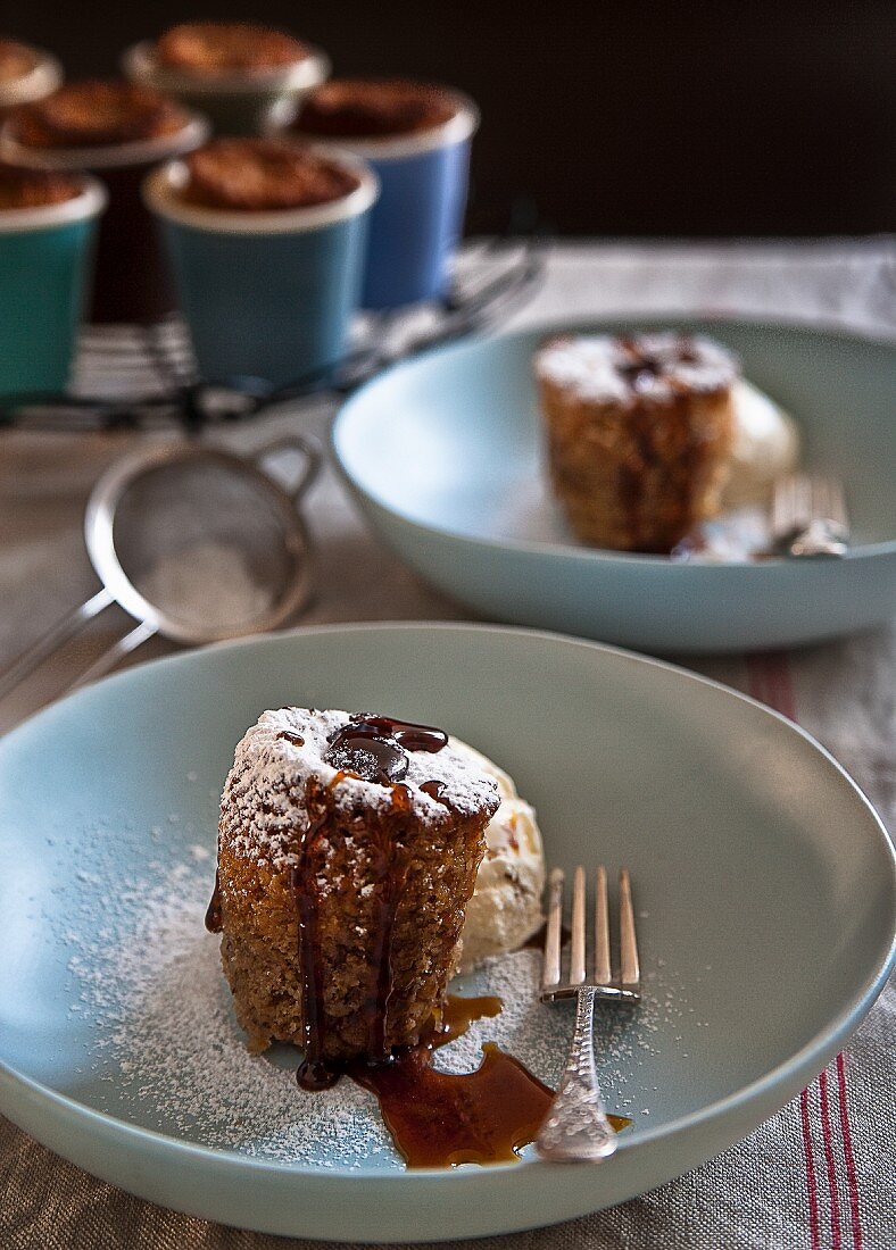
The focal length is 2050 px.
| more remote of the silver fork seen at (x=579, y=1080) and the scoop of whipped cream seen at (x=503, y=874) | The scoop of whipped cream. |
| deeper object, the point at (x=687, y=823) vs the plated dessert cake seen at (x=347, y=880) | The point at (x=687, y=823). |
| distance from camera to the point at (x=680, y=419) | 698 mm. |
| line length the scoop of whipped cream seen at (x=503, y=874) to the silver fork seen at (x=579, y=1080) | 85 mm. |
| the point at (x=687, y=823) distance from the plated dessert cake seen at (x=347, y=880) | 110 mm. |
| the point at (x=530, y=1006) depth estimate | 483 mm. |
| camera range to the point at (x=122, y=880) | 509 mm. |
